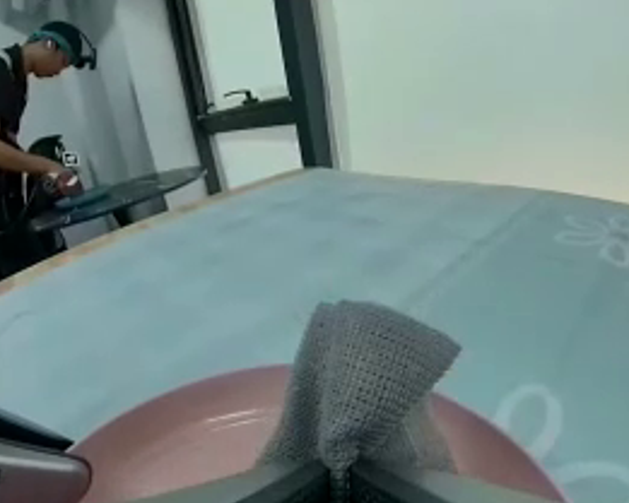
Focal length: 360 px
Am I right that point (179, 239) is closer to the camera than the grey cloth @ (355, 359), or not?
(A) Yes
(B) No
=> (B)
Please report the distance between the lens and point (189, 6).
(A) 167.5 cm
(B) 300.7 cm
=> (A)
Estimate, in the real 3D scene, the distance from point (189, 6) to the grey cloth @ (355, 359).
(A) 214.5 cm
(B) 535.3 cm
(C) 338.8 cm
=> (A)
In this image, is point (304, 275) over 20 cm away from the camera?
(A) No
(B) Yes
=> (B)
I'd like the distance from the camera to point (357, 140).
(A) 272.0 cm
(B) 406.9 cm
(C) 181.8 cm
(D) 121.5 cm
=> (D)
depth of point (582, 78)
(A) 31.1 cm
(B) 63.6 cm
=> (B)
